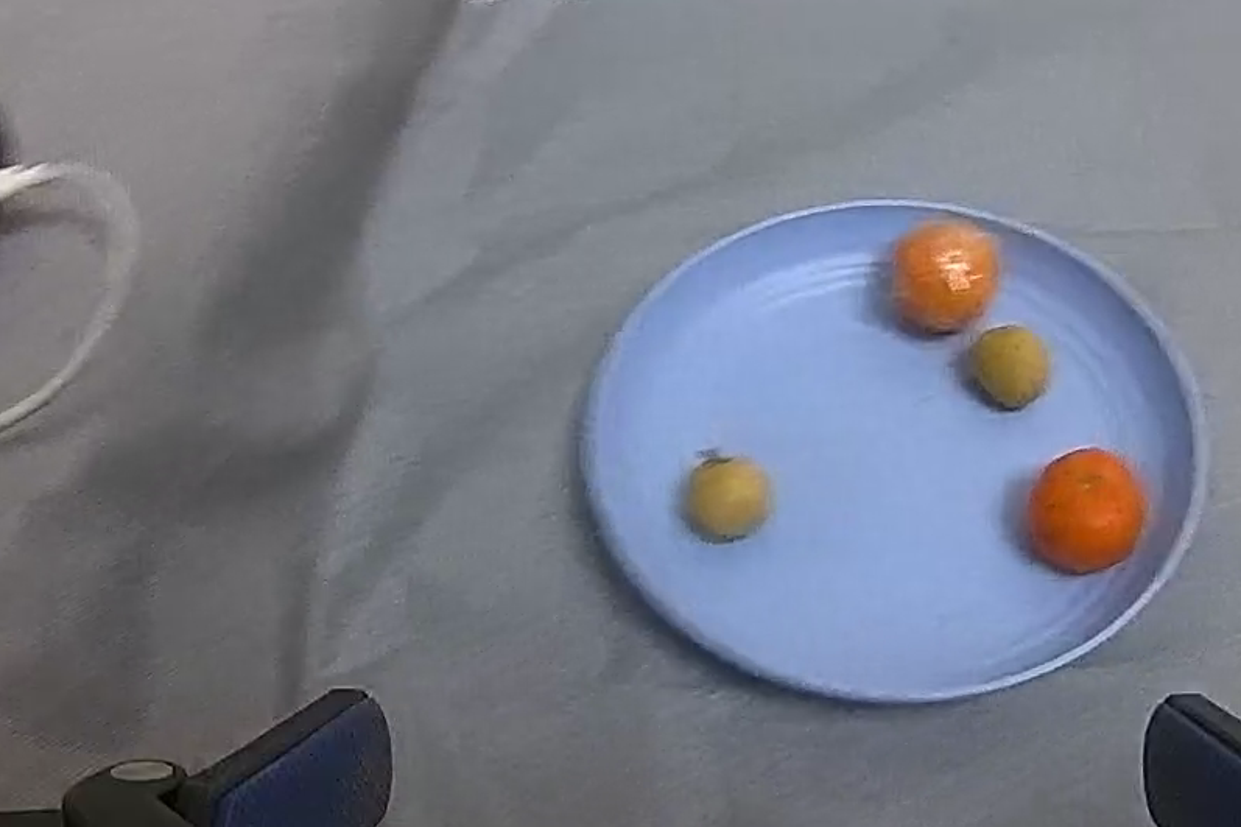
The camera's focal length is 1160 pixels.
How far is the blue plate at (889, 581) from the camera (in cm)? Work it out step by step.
Physical size ≈ 20.0 cm
Edges: (584, 420), (1204, 485)
Size in the image = √((1204 - 584)² + (485 - 420)²) = 623 px
Depth = focal length × physical size / size in the image = 1160 × 20.0 / 623 = 37.2 cm
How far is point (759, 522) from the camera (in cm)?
36.4
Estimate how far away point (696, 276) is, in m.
0.411
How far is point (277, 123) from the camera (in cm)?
34.2
